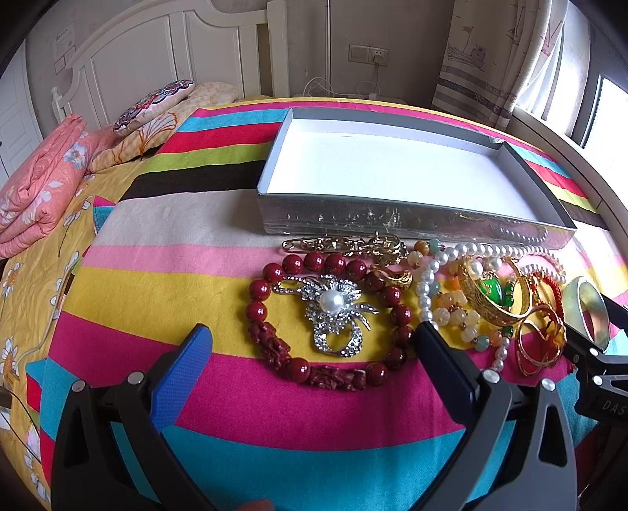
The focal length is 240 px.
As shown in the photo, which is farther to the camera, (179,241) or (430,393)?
(179,241)

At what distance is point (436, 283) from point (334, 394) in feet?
0.261

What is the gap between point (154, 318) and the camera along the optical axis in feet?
0.387

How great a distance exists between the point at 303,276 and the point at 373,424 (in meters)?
0.086

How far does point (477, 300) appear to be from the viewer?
0.350 ft

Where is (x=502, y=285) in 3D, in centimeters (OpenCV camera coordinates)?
(13.0, 1.9, 12.8)

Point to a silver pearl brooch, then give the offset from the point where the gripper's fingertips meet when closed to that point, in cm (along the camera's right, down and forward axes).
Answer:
[334,310], offset (1.0, -1.0, -1.8)

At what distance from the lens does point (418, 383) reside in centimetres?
9.8

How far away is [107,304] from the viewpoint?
0.397ft

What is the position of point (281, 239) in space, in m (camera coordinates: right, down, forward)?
(-0.020, -0.012, 0.153)

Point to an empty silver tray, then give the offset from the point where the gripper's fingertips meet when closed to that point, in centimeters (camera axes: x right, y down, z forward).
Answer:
(412, 224), offset (6.2, -5.6, 0.9)

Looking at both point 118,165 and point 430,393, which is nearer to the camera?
point 430,393

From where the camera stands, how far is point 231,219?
0.167 meters

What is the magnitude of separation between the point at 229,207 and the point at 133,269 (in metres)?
0.088

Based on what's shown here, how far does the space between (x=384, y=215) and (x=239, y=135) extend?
0.224 m

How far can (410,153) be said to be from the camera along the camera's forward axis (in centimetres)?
22.7

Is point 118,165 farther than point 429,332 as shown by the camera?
Yes

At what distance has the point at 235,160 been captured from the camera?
22.0cm

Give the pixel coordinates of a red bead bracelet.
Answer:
[271, 346]

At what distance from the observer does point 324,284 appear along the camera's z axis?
126 millimetres
